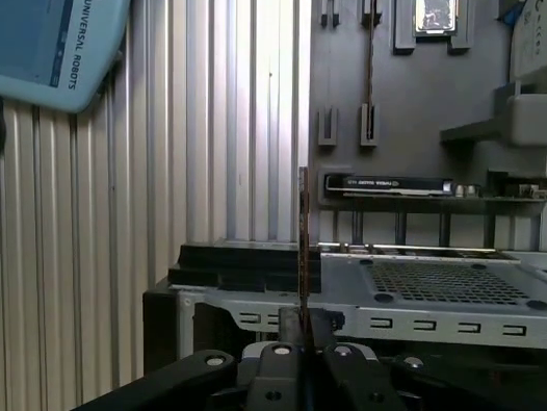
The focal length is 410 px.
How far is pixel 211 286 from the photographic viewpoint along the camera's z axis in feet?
0.784

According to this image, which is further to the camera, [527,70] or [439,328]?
[527,70]

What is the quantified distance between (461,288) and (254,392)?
197 mm

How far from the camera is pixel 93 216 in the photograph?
0.408 metres

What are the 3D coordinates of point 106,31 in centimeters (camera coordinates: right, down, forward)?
(-14.4, -15.0, 34.8)

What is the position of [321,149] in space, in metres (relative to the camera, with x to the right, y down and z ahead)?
(0.044, -0.051, 0.370)

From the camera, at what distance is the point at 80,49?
353 mm

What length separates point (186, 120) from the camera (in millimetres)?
387

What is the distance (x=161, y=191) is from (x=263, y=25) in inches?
7.20

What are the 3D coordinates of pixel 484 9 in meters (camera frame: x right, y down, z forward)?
(0.181, -0.168, 0.344)

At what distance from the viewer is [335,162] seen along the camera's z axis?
1.212 feet

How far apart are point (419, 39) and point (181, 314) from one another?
29.7 centimetres

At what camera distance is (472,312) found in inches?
8.29

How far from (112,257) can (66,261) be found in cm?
4.9

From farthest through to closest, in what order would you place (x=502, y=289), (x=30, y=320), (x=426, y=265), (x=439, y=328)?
(x=30, y=320) → (x=426, y=265) → (x=502, y=289) → (x=439, y=328)

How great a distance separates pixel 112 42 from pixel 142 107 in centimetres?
6.4

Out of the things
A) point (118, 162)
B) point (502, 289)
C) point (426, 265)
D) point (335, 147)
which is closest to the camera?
point (502, 289)

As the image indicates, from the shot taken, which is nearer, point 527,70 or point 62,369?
point 527,70

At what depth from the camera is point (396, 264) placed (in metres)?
0.305

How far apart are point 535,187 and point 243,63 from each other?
0.855ft

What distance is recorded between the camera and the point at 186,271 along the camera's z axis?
24.2 cm

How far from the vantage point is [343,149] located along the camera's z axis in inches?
14.46

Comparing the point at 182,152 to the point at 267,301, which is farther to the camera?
the point at 182,152
